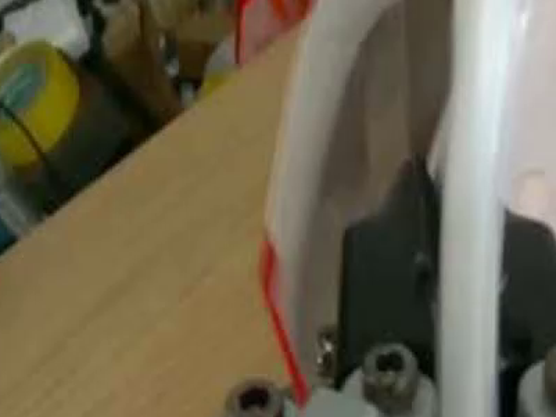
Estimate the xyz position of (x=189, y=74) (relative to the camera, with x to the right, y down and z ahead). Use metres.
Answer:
(-0.204, -0.244, 1.666)

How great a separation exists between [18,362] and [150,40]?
3.548 feet

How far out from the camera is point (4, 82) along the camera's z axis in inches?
37.12

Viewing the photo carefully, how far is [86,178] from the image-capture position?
89.8cm

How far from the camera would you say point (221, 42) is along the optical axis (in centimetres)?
162.1

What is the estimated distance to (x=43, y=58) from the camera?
2.993 feet

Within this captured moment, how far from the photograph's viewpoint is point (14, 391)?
1.860 ft

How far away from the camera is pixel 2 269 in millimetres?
648

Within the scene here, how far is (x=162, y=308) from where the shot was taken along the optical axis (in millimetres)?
546

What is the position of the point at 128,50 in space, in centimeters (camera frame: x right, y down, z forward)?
(-33.0, -27.0, 158.9)

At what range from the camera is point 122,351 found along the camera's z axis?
21.29 inches

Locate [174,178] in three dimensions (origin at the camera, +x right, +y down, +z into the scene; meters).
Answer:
(-0.089, -0.021, 0.616)

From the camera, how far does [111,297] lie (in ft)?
1.882

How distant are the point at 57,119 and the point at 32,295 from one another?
31.5 cm
